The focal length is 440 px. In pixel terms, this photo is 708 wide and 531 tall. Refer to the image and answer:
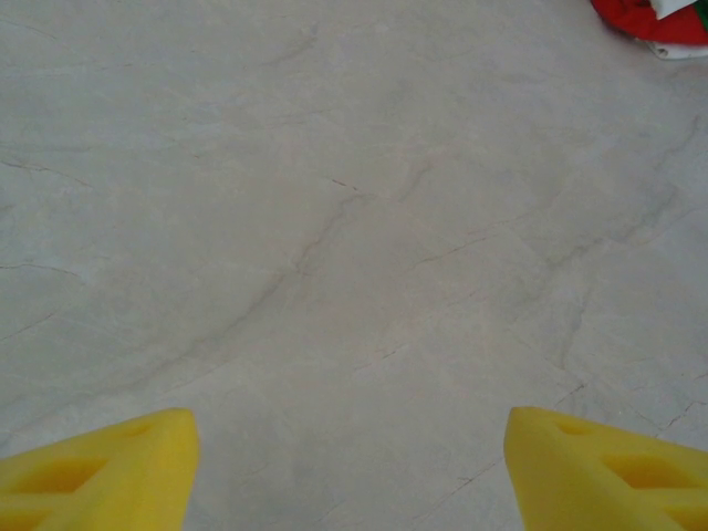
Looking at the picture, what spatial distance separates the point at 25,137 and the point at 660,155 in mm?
464

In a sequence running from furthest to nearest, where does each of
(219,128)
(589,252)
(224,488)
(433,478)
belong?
(589,252) > (219,128) > (433,478) > (224,488)

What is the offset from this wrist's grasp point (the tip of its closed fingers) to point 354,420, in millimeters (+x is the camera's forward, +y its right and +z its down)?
(138, 3, 47)

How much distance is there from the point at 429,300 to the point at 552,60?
0.263 metres

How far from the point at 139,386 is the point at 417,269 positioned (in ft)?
0.554

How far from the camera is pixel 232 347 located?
232 millimetres

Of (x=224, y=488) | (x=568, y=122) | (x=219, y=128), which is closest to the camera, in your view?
(x=224, y=488)

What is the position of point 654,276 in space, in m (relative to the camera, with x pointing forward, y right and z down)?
(0.312, 0.223, 0.006)

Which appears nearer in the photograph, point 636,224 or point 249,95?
point 249,95

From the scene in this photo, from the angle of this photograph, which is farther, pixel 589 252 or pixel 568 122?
pixel 568 122

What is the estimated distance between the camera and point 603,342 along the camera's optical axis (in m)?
0.282

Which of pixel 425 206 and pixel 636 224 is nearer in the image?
pixel 425 206

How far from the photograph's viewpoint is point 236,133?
0.282 meters

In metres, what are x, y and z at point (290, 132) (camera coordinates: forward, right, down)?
(0.290, -0.038, -0.090)

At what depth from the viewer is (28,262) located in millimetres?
227

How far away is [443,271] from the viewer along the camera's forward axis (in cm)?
27.6

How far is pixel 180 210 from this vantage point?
255mm

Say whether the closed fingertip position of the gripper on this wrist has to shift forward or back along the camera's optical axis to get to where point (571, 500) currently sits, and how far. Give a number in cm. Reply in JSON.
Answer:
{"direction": "back", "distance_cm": 2.5}

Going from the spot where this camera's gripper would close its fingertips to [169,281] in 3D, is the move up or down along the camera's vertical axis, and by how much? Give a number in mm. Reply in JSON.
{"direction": "up", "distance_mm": 27}

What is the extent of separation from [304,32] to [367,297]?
211 mm

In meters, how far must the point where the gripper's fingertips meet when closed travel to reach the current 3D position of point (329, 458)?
0.144

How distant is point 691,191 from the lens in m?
0.352

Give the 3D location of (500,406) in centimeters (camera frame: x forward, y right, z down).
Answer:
(25.1, 8.9, 8.1)

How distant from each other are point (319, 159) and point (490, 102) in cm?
15.4

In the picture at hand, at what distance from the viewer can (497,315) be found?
0.272 meters

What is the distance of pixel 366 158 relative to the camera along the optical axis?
0.296 meters

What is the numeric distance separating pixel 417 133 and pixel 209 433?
23.7 cm
